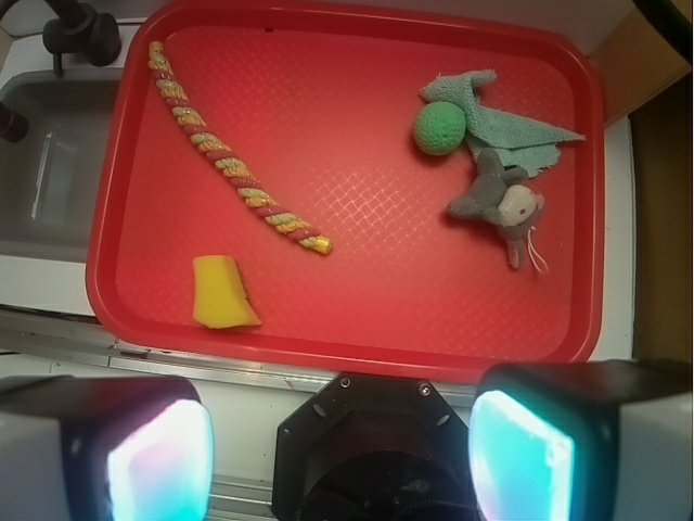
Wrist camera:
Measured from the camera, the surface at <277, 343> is 28 centimetres away.
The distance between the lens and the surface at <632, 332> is 28 centimetres.
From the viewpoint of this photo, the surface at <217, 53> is 30 centimetres away.
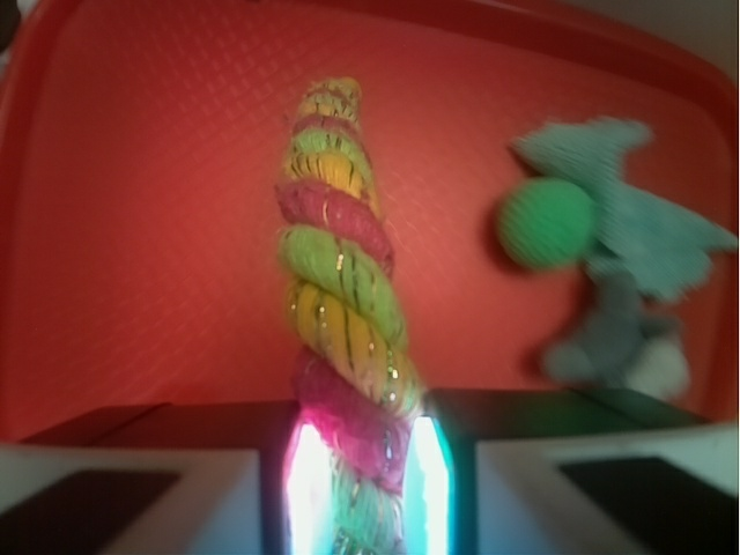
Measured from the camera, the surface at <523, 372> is 19 centimetres away.
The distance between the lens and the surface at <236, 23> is 18 centimetres.
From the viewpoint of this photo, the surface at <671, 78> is 18 centimetres away.
